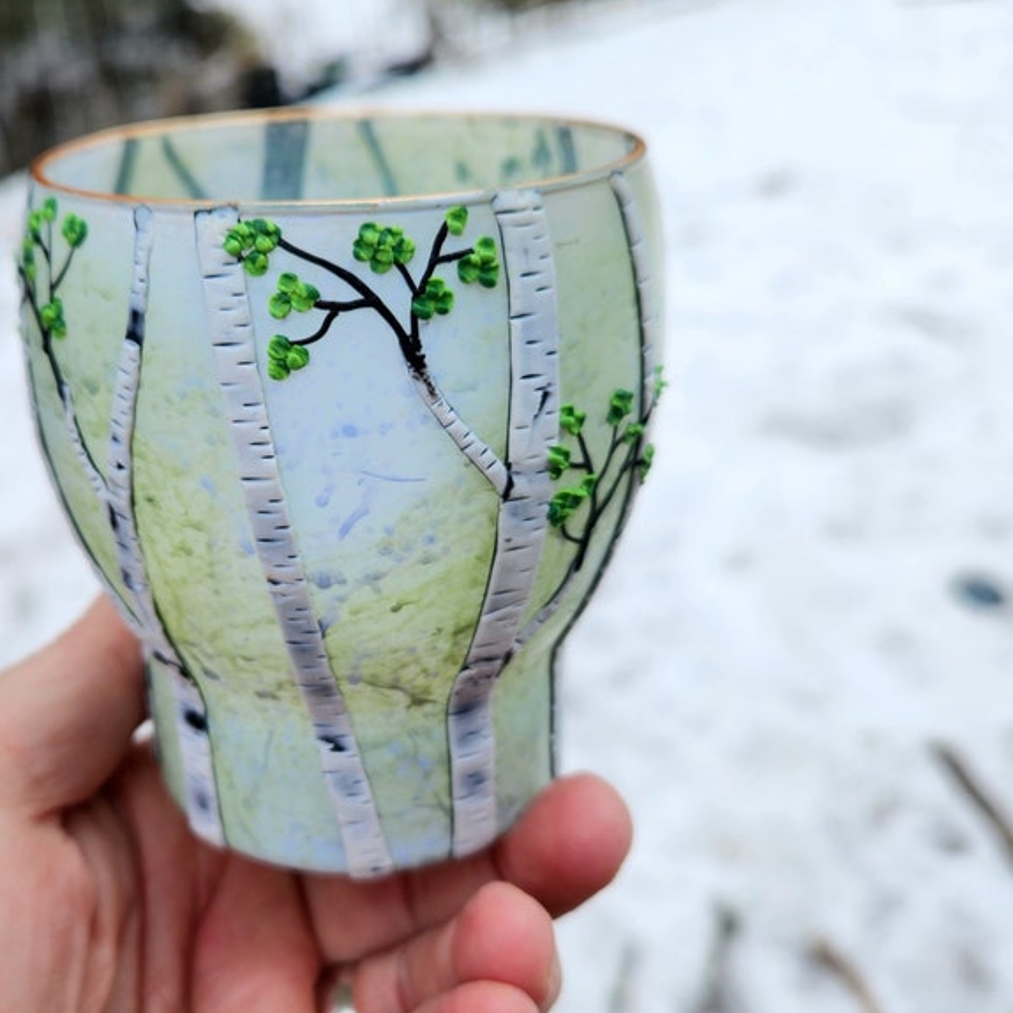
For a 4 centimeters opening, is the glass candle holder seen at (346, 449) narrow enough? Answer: Nope.
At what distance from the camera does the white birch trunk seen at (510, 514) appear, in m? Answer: 0.203 meters or so.
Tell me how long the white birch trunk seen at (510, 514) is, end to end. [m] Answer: About 0.083 meters, I think.
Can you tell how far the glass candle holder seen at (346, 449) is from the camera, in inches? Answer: Roughly 7.6 inches from the viewpoint.
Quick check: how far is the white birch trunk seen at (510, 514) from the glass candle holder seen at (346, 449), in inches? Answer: Close to 1.0 inches.
